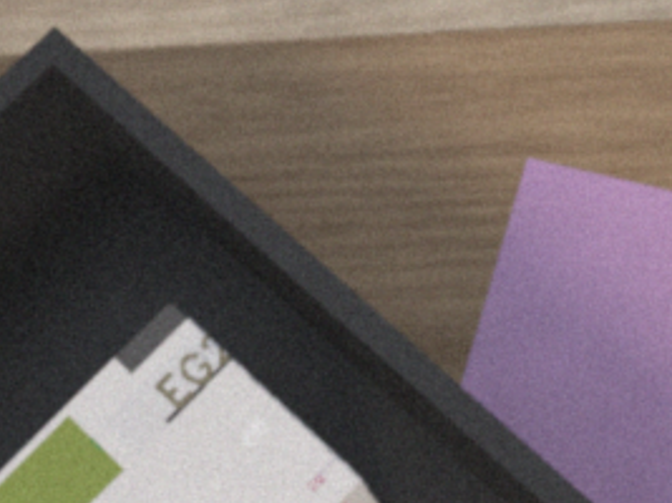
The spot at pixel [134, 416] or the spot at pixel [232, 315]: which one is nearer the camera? spot at pixel [134, 416]
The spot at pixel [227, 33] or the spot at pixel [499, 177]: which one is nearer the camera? spot at pixel [499, 177]
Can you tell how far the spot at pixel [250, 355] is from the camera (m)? 0.536
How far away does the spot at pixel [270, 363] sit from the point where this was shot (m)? 0.534
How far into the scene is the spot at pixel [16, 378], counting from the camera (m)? 0.546
